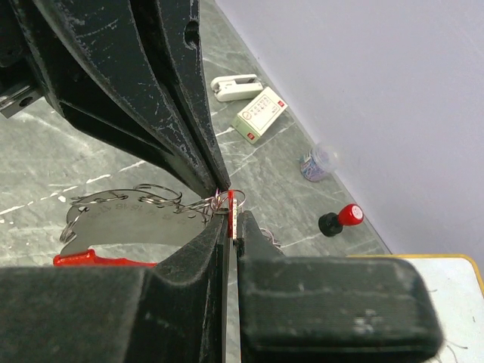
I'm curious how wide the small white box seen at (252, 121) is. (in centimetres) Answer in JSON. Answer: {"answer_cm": 5.4}
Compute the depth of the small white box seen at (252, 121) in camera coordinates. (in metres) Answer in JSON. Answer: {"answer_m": 0.517}
